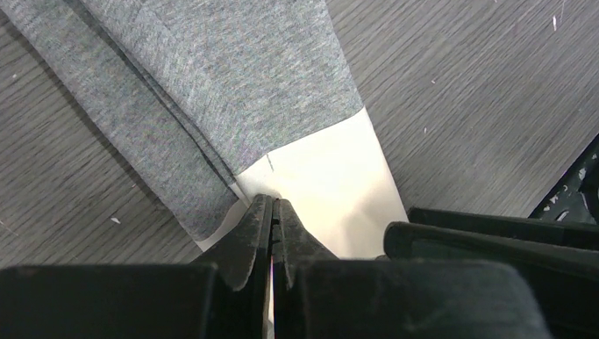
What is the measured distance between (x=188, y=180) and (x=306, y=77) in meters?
0.058

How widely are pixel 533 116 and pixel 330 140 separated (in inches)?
5.94

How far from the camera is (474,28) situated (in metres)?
0.192

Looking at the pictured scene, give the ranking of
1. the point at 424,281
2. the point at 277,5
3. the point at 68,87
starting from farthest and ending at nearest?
the point at 277,5 → the point at 68,87 → the point at 424,281

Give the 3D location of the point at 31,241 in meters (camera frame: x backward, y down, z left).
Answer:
(-0.115, 0.023, 0.085)

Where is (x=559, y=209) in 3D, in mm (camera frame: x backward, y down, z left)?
(-268, 27, -176)

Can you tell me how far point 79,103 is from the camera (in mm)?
110

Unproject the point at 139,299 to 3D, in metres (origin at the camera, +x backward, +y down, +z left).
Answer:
(-0.032, 0.011, 0.014)

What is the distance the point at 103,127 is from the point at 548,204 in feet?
0.892

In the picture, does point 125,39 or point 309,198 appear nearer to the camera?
point 125,39

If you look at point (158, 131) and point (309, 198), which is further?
point (309, 198)

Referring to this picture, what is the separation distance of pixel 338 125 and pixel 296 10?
4.6 centimetres

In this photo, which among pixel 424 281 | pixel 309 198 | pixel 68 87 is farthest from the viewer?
pixel 309 198

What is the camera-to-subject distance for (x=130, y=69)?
4.55 inches

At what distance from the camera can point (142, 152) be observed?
0.122m

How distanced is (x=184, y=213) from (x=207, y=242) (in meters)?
0.015

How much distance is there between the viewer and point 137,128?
11.9 centimetres

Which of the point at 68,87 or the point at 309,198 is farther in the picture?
the point at 309,198

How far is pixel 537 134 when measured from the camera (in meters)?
0.237

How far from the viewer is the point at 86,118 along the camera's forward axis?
0.115m

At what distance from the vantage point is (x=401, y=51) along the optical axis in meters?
0.172

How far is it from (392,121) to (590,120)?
175 millimetres

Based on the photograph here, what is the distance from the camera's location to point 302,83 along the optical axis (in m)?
0.142
